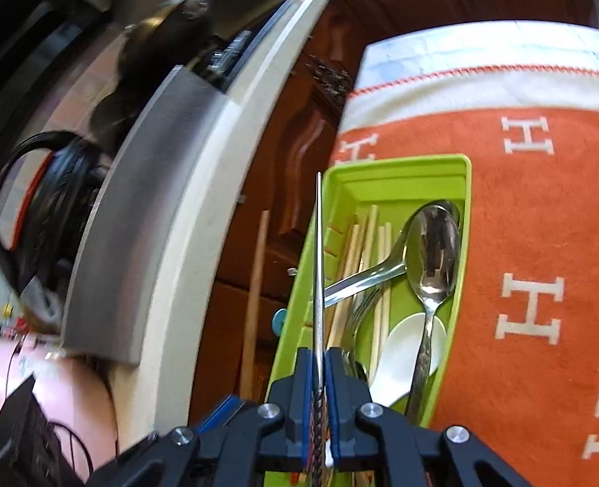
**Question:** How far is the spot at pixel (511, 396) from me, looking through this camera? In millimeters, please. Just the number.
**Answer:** 116

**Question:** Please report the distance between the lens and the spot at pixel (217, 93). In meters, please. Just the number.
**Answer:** 0.332

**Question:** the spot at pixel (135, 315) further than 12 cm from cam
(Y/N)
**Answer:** Y.

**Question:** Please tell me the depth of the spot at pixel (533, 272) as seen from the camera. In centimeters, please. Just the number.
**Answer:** 13.7

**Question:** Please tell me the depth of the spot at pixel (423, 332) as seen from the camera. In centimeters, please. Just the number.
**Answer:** 16.3

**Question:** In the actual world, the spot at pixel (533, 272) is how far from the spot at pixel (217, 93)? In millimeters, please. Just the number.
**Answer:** 396

